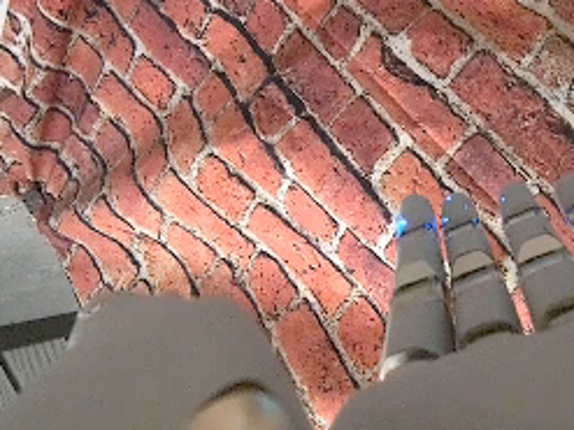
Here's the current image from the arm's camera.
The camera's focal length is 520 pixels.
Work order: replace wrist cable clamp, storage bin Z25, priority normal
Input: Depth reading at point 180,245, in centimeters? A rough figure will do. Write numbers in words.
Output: eighty-nine centimetres
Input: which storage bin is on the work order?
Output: The work order lists storage bin Z25.
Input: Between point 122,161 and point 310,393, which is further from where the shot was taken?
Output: point 122,161
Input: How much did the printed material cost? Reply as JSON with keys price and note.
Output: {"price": null, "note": "can't tell the price from a photo"}
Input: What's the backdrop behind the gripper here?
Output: It's a rumpled sheet or cloth printed with a red brick pattern.
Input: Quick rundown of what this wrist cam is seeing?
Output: A wrinkled sheet or cloth with a red brick print fills most of the view. Grey robot fingers reach in from the right, with small blue light spots near the tips, and more grey gripper parts run along the bottom. A bit of a grey surface shows at the left edge.
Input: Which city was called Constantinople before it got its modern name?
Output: Istanbul was formerly called Constantinople.
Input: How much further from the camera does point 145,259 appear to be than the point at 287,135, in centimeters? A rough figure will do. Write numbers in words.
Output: twenty-five centimetres
